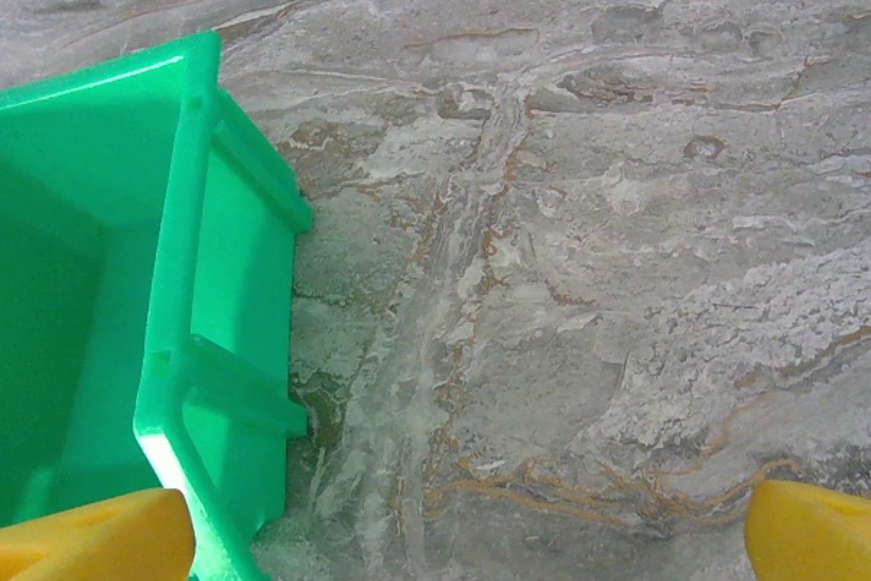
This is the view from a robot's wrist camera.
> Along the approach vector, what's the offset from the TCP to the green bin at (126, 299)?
16.0 cm
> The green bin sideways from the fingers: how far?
left by 15.3 cm
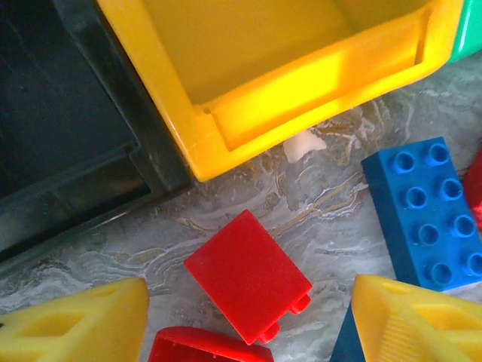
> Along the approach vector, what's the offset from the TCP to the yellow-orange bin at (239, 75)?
9.2 cm
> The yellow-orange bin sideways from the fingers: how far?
left by 0.5 cm
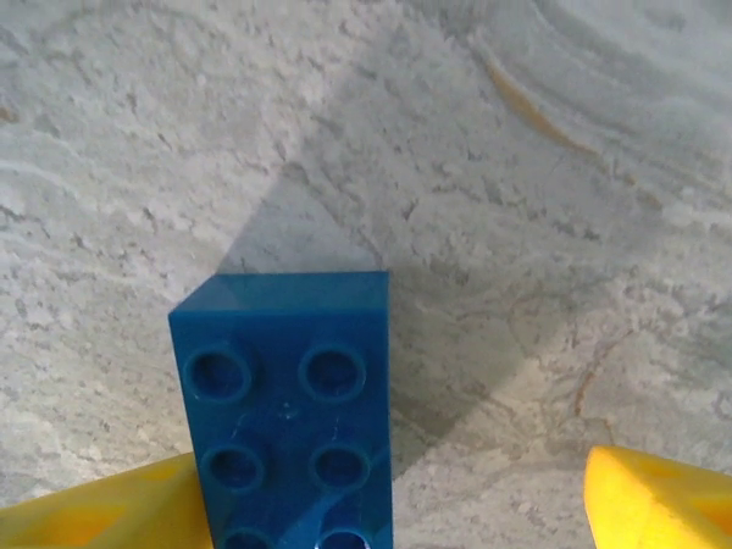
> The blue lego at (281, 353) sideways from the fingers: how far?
left by 1.8 cm
